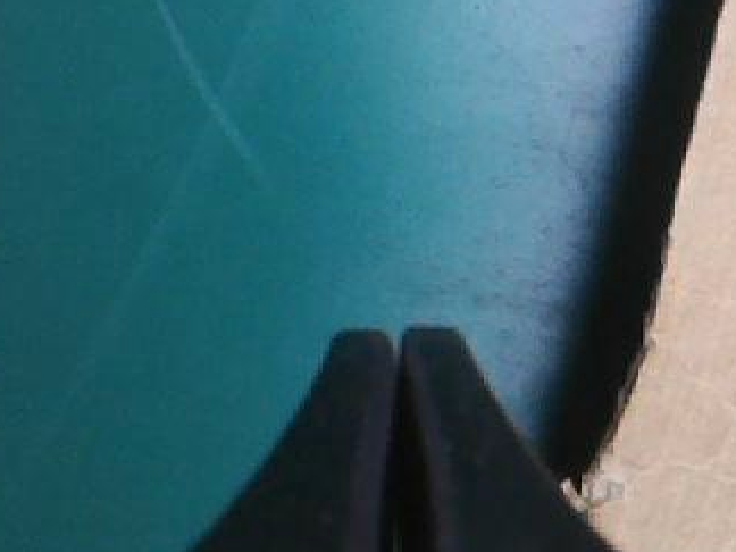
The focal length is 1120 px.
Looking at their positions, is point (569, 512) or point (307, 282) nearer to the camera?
point (569, 512)

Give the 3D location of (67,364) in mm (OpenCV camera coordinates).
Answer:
(-72, 21, 276)

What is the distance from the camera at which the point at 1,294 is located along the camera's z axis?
0.895ft

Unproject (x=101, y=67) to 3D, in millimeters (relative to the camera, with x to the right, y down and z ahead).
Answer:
(-63, -49, 261)

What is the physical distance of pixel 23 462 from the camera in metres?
0.282

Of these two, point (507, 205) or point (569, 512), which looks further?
point (507, 205)

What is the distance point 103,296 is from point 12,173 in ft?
0.118

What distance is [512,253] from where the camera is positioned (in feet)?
0.881

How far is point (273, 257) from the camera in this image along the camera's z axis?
0.887ft

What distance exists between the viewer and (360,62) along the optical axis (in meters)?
0.260

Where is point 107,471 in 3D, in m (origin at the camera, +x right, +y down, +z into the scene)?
(-0.062, 0.046, 0.282)

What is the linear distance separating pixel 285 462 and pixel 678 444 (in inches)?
7.97

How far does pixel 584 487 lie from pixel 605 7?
11.4 cm

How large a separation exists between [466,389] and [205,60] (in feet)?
0.574

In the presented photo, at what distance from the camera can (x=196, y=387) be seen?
0.911 ft

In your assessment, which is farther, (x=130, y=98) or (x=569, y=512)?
(x=130, y=98)

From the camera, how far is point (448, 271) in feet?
0.885

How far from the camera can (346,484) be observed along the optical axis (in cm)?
8.8

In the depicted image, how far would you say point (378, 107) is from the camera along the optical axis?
0.860 ft

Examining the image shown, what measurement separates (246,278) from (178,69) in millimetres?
52

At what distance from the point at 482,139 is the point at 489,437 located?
175mm
